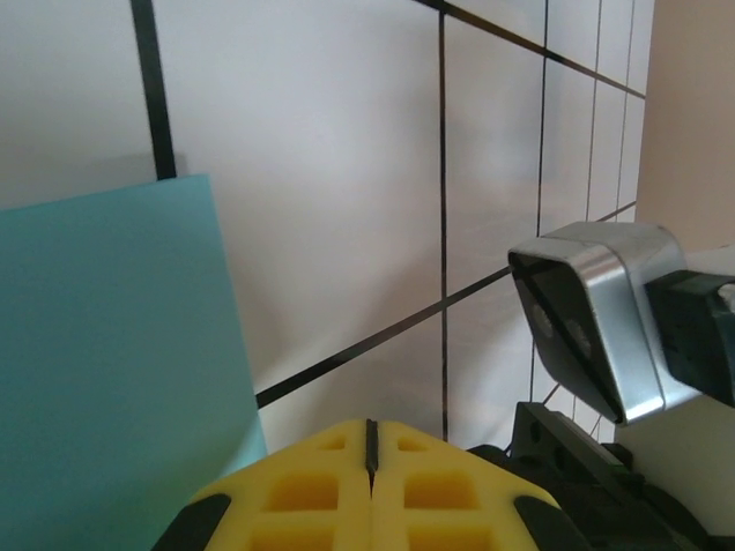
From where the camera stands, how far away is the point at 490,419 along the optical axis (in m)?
0.220

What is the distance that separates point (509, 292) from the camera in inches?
8.68

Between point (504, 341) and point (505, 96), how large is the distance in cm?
11.2

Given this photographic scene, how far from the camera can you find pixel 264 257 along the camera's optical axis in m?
0.102

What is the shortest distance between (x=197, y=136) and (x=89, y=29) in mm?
23

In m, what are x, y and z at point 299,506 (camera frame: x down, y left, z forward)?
(0.037, 0.011, 0.074)

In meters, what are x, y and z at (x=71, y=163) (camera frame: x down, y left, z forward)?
(-0.018, 0.046, 0.071)

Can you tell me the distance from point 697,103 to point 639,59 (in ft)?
0.402

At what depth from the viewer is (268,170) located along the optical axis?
10.0 cm

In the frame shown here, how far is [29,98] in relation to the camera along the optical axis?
6.6 cm

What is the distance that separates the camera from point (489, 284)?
201mm

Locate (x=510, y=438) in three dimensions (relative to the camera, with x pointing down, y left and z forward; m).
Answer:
(0.088, -0.077, 0.246)

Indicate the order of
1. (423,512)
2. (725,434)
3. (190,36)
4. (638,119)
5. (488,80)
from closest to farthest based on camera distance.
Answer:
(423,512)
(190,36)
(725,434)
(488,80)
(638,119)

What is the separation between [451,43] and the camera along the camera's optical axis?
154 millimetres

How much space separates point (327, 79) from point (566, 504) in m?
0.118

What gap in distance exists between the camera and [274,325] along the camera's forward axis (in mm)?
107

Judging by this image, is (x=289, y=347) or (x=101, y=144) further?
(x=289, y=347)

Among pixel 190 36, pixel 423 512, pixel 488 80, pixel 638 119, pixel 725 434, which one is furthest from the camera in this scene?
pixel 638 119

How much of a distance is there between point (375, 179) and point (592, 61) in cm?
23.6

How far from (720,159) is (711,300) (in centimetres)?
50.6

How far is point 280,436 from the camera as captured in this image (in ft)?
0.369

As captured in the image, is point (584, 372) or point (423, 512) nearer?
point (423, 512)

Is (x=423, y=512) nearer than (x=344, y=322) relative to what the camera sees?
Yes
